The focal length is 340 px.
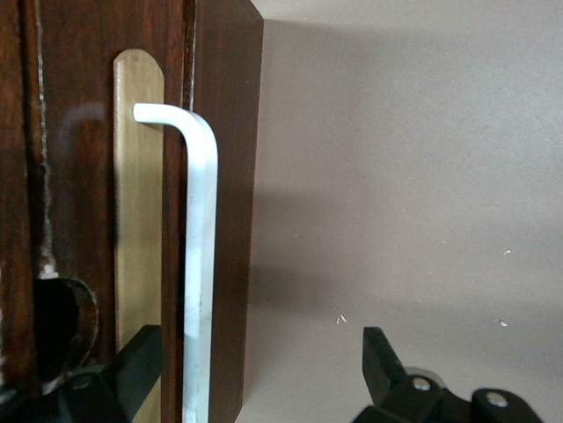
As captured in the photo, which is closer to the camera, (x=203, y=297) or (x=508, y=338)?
(x=203, y=297)

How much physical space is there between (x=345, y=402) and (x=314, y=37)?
0.301m

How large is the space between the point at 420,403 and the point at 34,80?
5.61 inches

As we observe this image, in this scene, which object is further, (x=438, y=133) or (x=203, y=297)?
(x=438, y=133)

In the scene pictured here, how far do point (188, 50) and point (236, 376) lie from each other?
25.3 centimetres

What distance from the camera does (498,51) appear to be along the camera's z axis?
0.231 m

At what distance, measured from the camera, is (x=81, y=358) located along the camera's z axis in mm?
126

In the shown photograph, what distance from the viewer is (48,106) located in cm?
10.1

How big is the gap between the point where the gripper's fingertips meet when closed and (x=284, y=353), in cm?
15.1

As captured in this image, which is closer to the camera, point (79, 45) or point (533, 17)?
point (79, 45)

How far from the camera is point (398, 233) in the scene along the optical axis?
26.4 centimetres

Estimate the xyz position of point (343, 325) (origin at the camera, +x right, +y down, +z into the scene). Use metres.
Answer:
(0.050, 0.092, 0.285)

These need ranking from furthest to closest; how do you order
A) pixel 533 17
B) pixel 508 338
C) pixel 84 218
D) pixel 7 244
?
pixel 508 338 > pixel 533 17 > pixel 84 218 > pixel 7 244

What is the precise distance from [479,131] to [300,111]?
0.132 metres

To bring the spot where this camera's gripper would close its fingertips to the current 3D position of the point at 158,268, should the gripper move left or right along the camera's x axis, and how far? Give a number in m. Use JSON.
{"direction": "left", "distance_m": 0.047}

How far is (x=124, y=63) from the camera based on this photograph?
0.126 metres

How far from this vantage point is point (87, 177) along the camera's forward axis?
11.8cm

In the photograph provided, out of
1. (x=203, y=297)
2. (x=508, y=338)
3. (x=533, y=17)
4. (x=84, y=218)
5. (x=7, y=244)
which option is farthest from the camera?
(x=508, y=338)

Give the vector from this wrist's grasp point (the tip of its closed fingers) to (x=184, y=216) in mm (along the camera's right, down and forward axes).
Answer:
(-38, -62, 2)

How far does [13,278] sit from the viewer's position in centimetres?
9.7

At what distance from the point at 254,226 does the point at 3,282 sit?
0.675 ft

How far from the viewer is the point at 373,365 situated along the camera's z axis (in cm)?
13.3

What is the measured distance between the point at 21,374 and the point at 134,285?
0.047m

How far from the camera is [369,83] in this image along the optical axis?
25.5 centimetres

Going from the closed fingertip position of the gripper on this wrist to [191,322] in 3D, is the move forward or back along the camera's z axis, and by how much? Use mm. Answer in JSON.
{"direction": "back", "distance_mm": 23}

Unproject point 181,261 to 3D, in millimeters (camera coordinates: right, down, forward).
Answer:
(-50, 23, 167)

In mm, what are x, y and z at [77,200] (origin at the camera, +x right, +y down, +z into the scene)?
(-70, -5, 115)
